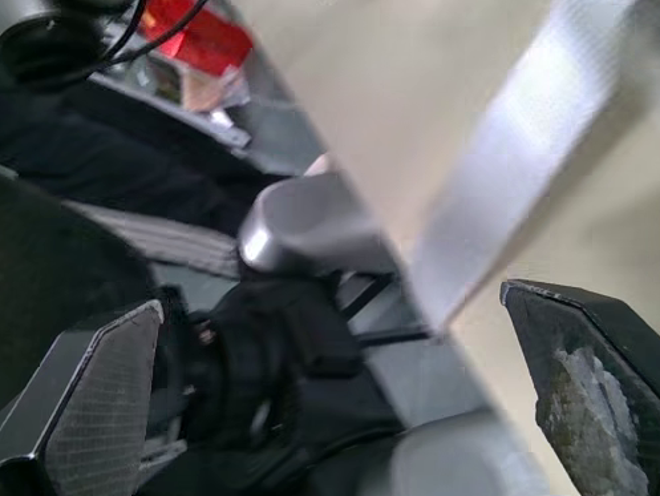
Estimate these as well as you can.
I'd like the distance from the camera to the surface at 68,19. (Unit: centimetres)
27.7 cm.
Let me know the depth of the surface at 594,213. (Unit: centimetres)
16.2 cm.
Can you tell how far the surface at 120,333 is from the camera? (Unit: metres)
0.083 m.
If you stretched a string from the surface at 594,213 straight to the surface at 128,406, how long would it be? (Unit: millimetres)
142 mm.
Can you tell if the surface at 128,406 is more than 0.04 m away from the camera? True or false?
True.
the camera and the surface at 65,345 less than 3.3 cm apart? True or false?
False.
